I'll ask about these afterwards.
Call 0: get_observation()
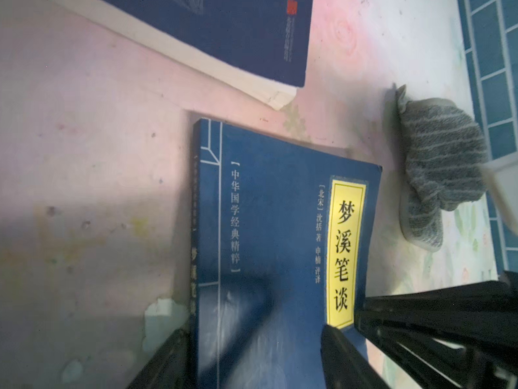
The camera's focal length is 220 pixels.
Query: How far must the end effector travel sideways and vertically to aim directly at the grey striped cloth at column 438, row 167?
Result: Move 6.7 inches right and 1.0 inches up to align with the grey striped cloth at column 438, row 167.
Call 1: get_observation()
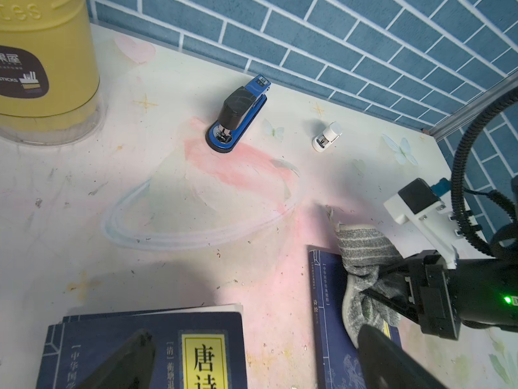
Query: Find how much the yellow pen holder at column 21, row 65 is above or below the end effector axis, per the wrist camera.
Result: Nudge it 4.0 inches up.
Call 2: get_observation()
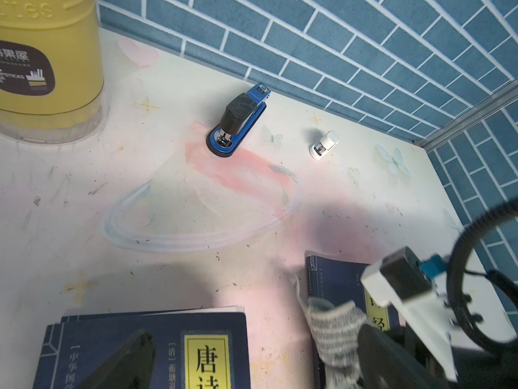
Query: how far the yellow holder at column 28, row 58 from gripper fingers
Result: 8.6 inches away.
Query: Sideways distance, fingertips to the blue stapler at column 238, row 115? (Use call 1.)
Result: Just about 0.9 inches left.
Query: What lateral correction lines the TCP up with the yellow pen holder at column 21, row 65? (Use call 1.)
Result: Just about 6.3 inches left.
